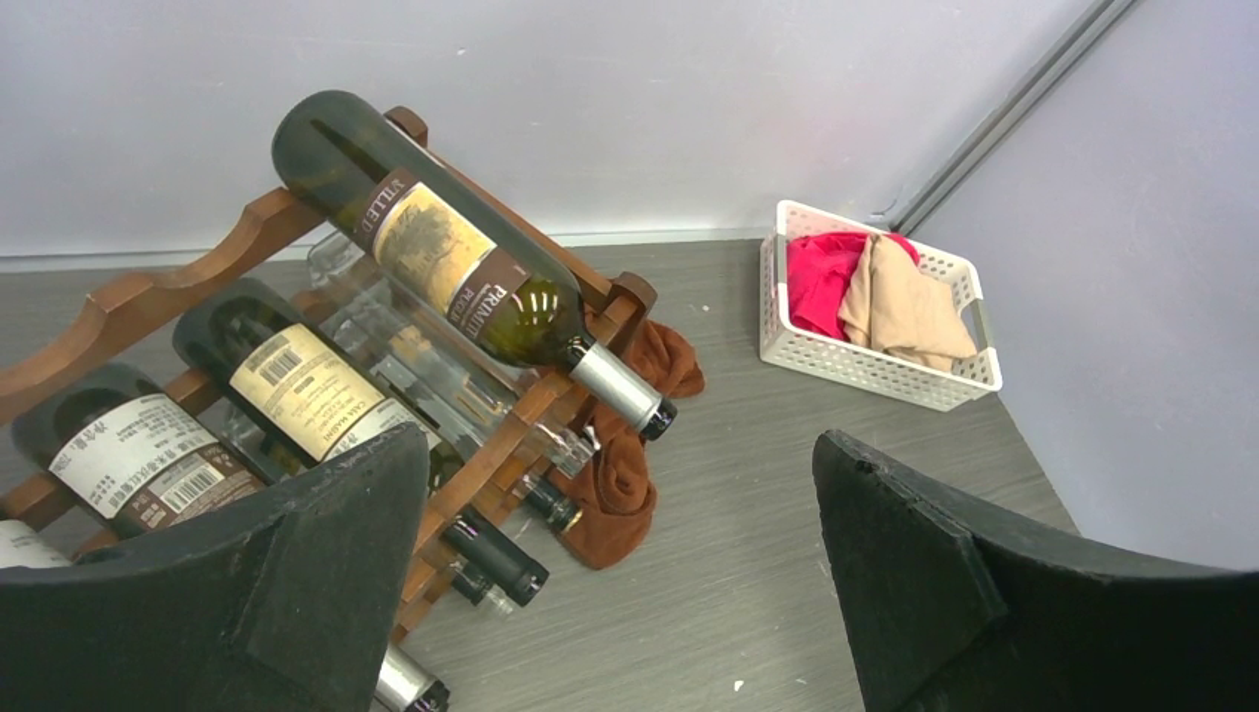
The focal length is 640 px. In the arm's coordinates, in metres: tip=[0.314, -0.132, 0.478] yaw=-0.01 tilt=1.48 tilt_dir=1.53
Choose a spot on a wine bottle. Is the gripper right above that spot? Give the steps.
Wine bottle: pixel (112, 436)
Going straight down, the gripper lands at: (464, 696)
Offset right in the picture: about -0.222 m
Offset up in the picture: about 0.096 m
Picture right, in the arm's axes = (cos(yaw), sin(yaw)) = (cos(-0.01), sin(-0.01)) = (1.000, -0.010)
Picture up, in the arm's axes = (-sin(yaw), cos(yaw)) = (0.010, 1.000)
Move = offset right * picture right + offset up * picture up = -0.222 * (1.000, -0.010) + 0.096 * (0.010, 1.000) = (-0.221, 0.098) m
New position = tip + move = (0.314, -0.132) + (-0.221, 0.098) = (0.093, -0.034) m
Length of the move = sqrt((-0.221)^2 + 0.098^2) = 0.242 m
Lined up (within 0.02 m)? 0.242 >= 0.02, so no
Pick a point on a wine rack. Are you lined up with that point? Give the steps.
Wine rack: pixel (141, 300)
Going straight down, the gripper lands at: (464, 696)
Offset right in the picture: about -0.214 m
Offset up in the picture: about 0.152 m
Picture right, in the arm's axes = (cos(yaw), sin(yaw)) = (cos(-0.01), sin(-0.01)) = (1.000, -0.010)
Picture up, in the arm's axes = (-sin(yaw), cos(yaw)) = (0.010, 1.000)
Move = offset right * picture right + offset up * picture up = -0.214 * (1.000, -0.010) + 0.152 * (0.010, 1.000) = (-0.212, 0.154) m
New position = tip + move = (0.314, -0.132) + (-0.212, 0.154) = (0.102, 0.022) m
Length of the move = sqrt((-0.212)^2 + 0.154^2) = 0.262 m
Lined up (within 0.02 m)? 0.262 >= 0.02, so no
